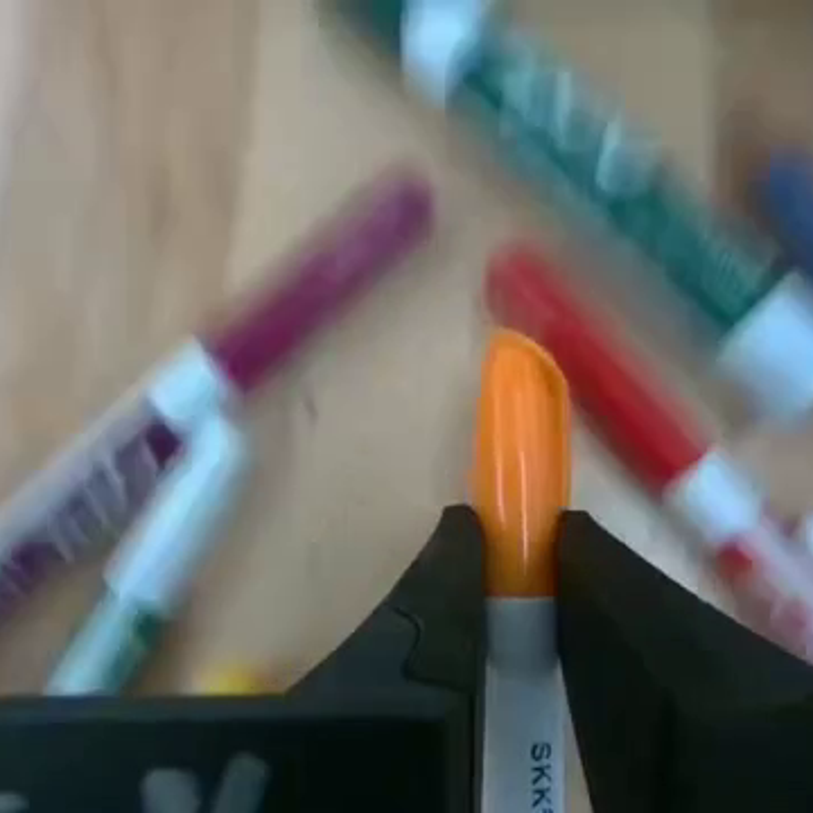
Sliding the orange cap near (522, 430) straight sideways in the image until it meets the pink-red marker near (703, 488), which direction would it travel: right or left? Right
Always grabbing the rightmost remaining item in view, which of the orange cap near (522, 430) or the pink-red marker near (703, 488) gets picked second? The orange cap
